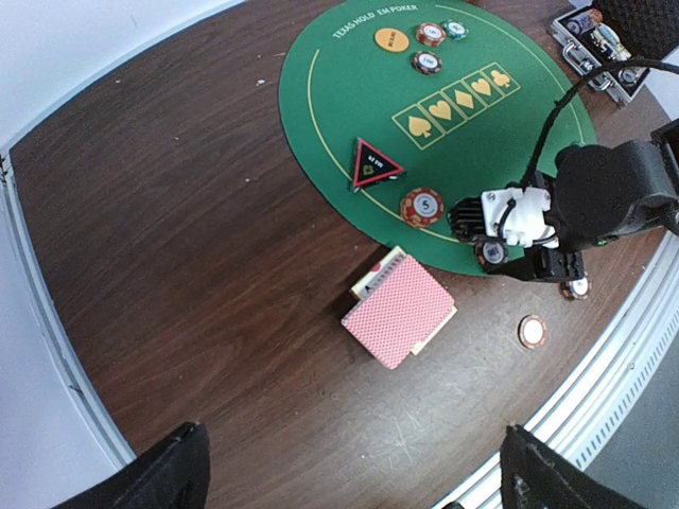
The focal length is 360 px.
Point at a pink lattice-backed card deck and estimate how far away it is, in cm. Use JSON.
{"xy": [408, 308], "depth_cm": 33.0}
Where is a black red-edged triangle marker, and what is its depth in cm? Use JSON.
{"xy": [376, 167], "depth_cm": 38.1}
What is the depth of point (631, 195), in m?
0.158
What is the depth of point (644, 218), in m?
0.179
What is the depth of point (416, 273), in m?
0.337
